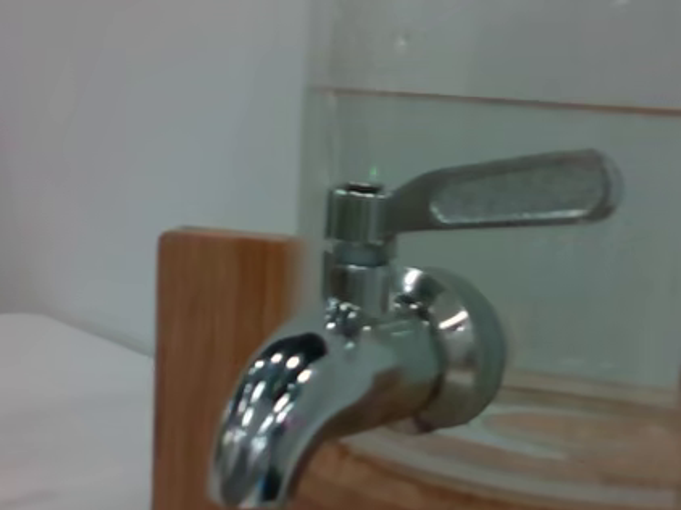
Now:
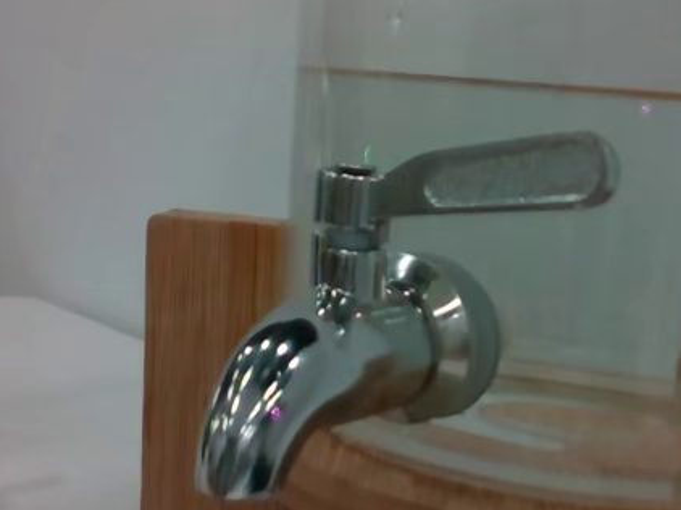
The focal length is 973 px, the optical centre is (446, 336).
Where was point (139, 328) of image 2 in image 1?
[148, 344]
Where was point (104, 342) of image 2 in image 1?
[109, 357]
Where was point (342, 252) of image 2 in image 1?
[351, 267]
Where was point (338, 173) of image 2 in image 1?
[347, 191]
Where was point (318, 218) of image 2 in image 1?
[328, 235]
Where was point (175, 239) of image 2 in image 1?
[184, 256]
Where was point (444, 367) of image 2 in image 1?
[451, 378]
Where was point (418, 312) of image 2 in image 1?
[425, 325]
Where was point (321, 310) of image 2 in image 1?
[331, 324]
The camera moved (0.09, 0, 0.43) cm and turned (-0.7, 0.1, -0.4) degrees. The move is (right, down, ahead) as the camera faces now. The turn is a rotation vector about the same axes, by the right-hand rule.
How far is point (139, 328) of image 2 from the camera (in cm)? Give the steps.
Match in image 1: (148, 344)
Lens distortion: small
Without the rotation = (148, 344) rotated by (0.7, -0.1, 0.4) degrees = (146, 330)
Shift in x = 146 − 139 = 7 px, too small to triangulate
Depth by eye ≈ 64.6 cm
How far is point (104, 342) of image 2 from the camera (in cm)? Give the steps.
Match in image 1: (109, 357)
Lens distortion: small
Without the rotation = (109, 357) rotated by (0.7, -0.1, 0.4) degrees = (107, 343)
Shift in x = 107 − 104 = 3 px, too small to triangulate
Depth by eye ≈ 64.6 cm
